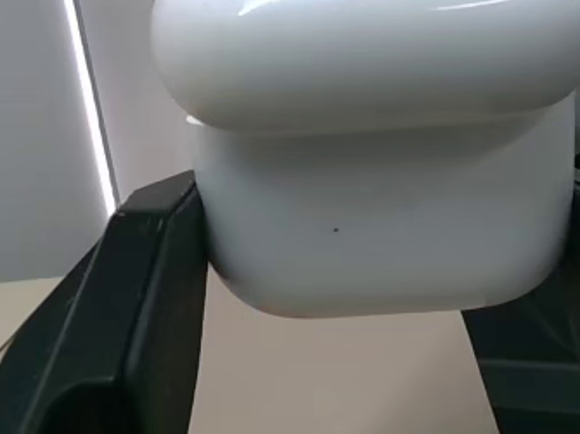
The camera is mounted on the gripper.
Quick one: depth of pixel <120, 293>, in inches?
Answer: 2.7 in
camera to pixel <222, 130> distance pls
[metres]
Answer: 0.080 m
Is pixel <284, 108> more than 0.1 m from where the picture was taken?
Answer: no
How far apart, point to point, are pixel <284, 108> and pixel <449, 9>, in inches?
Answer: 0.8 in
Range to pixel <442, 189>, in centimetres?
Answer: 8.5 cm
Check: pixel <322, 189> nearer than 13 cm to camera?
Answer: yes
